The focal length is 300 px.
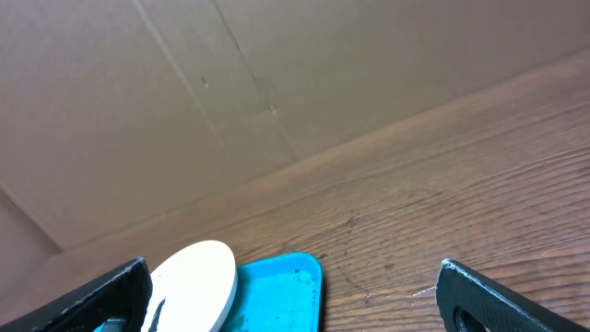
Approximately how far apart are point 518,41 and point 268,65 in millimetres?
432

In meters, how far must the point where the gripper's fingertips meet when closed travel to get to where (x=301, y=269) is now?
0.284

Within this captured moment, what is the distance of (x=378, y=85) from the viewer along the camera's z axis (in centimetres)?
56.3

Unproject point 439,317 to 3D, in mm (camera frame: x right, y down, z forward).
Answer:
(121, 126, 244)

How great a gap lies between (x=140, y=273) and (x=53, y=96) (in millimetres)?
791

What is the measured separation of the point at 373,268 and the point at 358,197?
137mm

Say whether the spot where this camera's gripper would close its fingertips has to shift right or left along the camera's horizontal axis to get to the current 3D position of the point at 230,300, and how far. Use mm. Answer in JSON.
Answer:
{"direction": "left", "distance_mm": 68}

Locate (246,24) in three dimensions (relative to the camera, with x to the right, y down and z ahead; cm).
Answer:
(-8.4, -25.7, 54.6)

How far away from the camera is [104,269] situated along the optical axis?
0.655 m

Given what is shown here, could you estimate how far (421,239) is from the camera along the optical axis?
12.66 inches

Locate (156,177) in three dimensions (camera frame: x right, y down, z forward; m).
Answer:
(-0.338, 0.031, 0.740)

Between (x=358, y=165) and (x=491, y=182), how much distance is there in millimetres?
212

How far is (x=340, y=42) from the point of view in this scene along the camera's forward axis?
538 mm

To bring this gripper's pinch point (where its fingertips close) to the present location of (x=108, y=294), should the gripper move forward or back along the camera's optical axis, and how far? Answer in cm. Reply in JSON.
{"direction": "back", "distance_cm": 2.1}

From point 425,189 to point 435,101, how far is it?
0.251m

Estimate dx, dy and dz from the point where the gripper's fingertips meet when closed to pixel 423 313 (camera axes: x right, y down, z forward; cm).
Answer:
(11.3, 9.2, 16.0)

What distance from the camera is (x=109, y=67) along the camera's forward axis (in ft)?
2.044

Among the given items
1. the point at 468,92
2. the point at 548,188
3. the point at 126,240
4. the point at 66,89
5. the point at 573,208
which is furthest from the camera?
the point at 126,240

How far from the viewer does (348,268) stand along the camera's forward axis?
335 millimetres

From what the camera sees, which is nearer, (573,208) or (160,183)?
(573,208)

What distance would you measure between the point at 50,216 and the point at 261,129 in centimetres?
71.5

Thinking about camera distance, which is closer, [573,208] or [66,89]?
[573,208]

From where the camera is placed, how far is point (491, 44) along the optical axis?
50.3 cm

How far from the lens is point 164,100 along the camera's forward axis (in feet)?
2.101

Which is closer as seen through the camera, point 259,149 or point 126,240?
point 259,149

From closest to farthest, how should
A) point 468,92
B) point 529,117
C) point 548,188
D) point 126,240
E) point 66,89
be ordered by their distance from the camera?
point 548,188
point 529,117
point 468,92
point 66,89
point 126,240

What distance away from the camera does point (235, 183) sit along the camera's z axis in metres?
0.714
